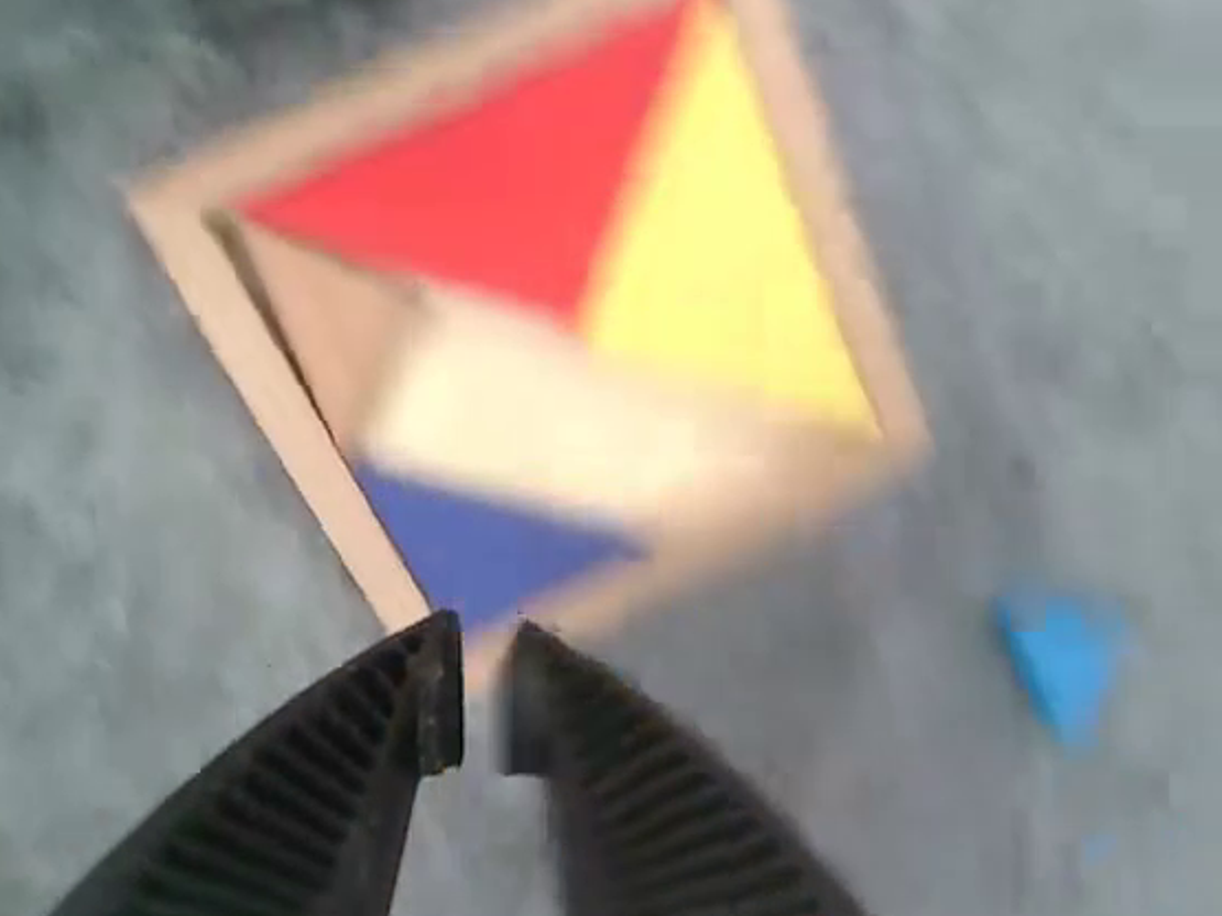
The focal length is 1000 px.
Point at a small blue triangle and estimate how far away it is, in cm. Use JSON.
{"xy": [1062, 657], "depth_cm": 23.9}
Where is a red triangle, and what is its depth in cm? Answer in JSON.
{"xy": [476, 183], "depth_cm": 19.2}
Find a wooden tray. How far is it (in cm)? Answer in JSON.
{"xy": [265, 393], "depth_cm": 19.5}
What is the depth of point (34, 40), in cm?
17.7
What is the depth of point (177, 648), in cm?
20.6
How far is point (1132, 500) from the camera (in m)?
0.242
